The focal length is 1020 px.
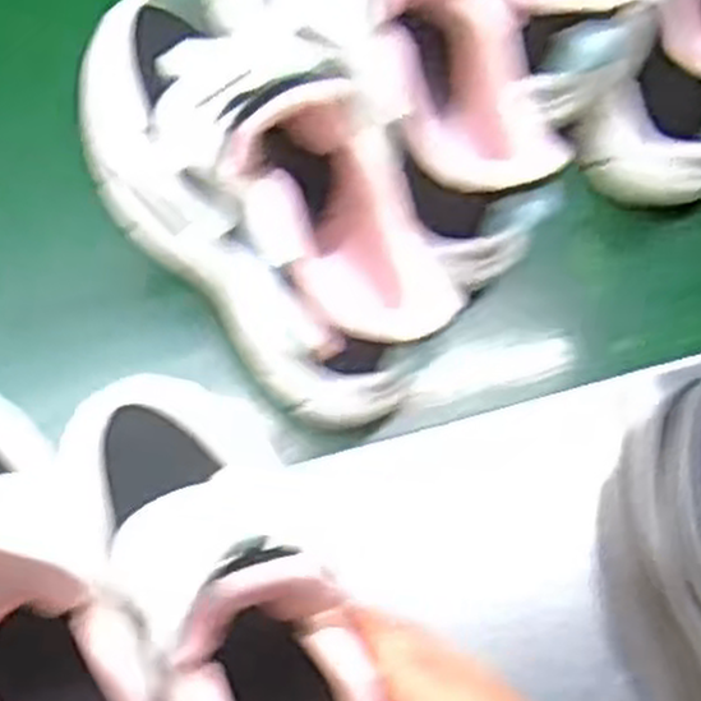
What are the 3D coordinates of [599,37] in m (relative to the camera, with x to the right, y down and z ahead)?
(0.110, -0.138, 0.517)

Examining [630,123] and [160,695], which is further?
[630,123]

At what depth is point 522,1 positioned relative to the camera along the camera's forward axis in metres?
0.53

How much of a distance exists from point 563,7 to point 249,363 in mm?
217

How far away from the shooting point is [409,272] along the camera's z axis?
458 mm

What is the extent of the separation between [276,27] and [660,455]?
0.885 ft

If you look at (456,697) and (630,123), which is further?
(630,123)

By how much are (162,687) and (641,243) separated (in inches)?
14.66

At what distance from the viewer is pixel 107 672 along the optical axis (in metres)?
0.35

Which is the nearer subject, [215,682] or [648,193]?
[215,682]

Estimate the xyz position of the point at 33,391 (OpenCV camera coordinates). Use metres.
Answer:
(-0.165, 0.021, 0.521)

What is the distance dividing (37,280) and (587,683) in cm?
34.4

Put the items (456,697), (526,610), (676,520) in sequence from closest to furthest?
(456,697) → (676,520) → (526,610)

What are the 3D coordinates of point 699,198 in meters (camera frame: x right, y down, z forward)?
(0.179, -0.075, 0.587)

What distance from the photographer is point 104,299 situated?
0.53m

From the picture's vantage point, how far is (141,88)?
1.650 ft

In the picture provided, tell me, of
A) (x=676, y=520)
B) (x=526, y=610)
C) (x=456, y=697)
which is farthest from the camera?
(x=526, y=610)

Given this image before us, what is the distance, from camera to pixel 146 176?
500mm

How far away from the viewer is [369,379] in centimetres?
48.4

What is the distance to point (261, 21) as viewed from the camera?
1.706ft

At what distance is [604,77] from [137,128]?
0.23m

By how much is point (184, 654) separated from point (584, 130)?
1.251 feet

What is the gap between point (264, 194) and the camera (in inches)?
17.65
